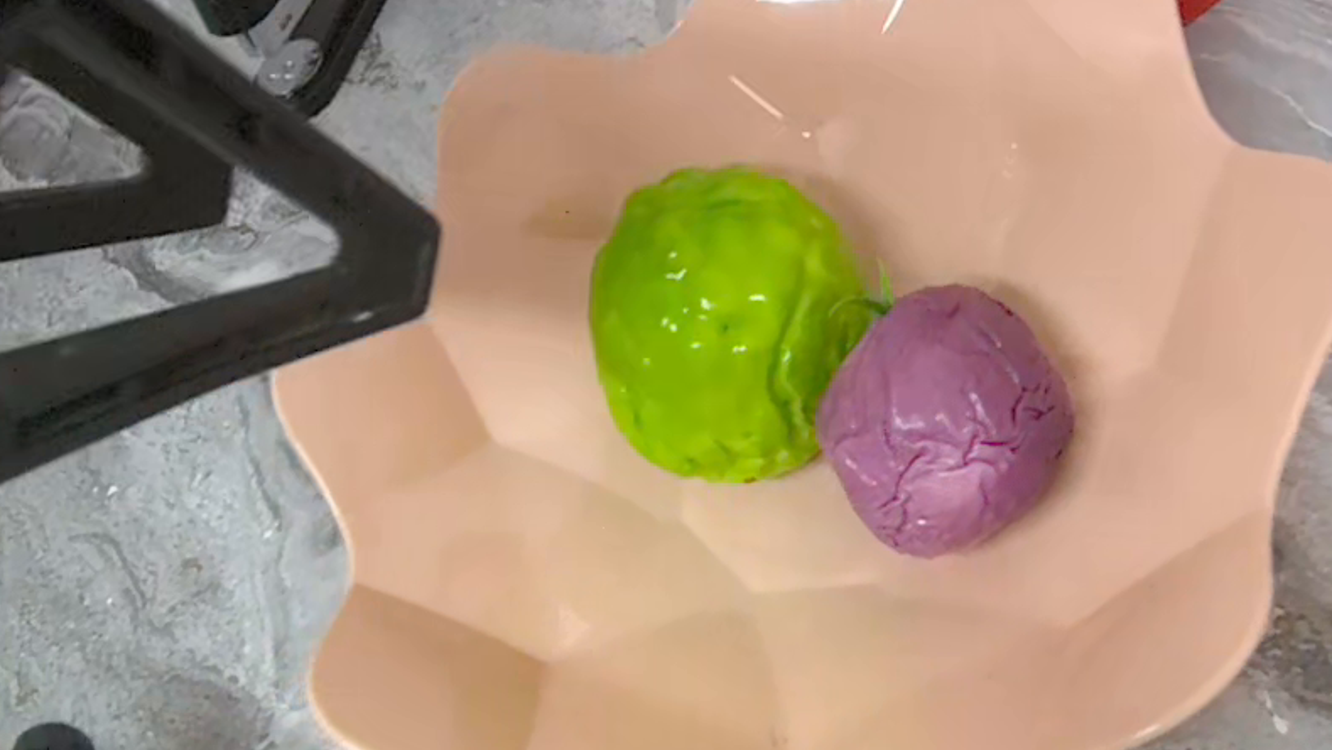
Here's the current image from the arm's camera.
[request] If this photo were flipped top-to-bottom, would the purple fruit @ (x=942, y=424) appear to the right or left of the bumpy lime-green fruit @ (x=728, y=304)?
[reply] Right.
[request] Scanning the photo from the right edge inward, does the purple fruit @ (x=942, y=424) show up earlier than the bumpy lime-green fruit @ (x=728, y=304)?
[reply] Yes.
